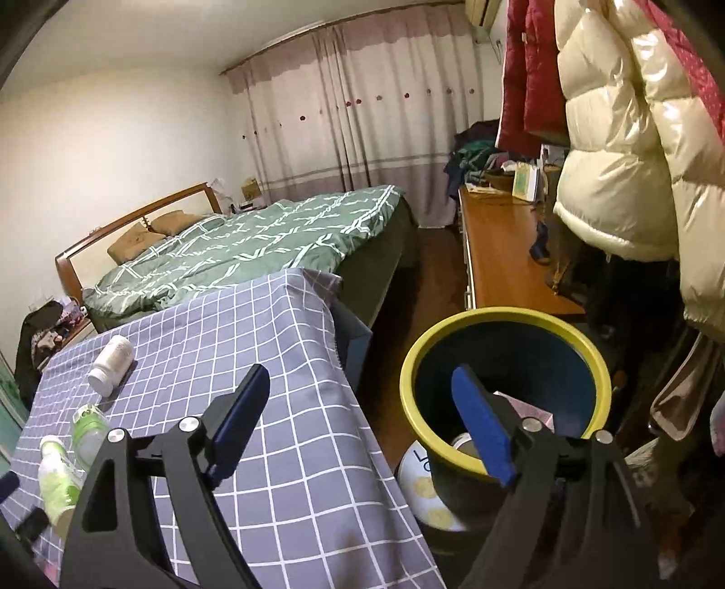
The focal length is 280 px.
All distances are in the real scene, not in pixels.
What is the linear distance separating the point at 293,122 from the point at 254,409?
3322 millimetres

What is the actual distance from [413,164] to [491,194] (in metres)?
1.33

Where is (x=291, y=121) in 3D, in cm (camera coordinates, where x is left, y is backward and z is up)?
(77.7, -264.2, 198.3)

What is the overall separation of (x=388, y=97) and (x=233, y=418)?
9.858ft

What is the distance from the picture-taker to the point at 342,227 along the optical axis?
1229 millimetres

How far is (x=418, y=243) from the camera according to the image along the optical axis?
100.35 inches

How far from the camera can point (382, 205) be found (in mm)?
1581

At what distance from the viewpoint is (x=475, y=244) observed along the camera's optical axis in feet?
2.82

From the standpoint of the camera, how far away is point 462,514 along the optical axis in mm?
308

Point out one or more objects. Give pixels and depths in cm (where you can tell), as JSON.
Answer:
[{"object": "grid-cloth table", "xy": [281, 408], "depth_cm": 20.7}, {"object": "green bed", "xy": [253, 244], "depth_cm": 131.7}, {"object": "yellow-rimmed blue bin", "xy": [503, 326], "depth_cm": 33.6}, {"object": "clear bottle", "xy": [88, 425]}, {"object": "pill bottle", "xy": [111, 364]}, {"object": "pink carton", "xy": [528, 409], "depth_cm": 29.0}]

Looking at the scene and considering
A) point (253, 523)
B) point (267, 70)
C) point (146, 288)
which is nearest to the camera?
point (253, 523)

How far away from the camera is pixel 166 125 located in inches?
78.31

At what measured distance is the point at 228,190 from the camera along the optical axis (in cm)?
299.5

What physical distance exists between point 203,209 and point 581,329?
320.6 cm

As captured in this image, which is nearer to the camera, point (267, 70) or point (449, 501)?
point (449, 501)

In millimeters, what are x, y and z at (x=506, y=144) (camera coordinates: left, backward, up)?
(-298, -446, 309)

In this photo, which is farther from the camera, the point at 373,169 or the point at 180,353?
the point at 373,169

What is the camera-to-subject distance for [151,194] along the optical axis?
2.01 m
